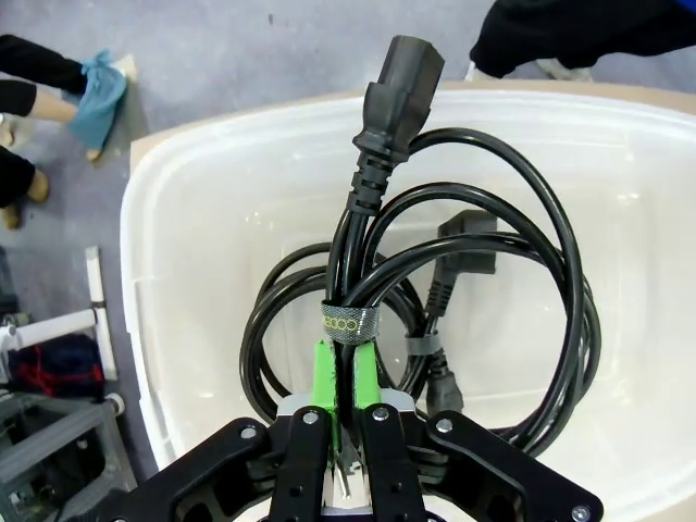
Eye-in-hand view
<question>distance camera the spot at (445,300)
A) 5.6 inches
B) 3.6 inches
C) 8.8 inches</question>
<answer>C)</answer>
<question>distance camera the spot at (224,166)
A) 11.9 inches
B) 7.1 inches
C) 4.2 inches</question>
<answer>B)</answer>
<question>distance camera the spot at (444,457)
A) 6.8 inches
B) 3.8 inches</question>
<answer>B)</answer>
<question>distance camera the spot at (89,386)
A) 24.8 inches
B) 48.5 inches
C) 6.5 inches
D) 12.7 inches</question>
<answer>B)</answer>
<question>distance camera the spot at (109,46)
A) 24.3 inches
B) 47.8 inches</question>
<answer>B)</answer>
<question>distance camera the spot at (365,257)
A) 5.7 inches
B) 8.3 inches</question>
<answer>A)</answer>
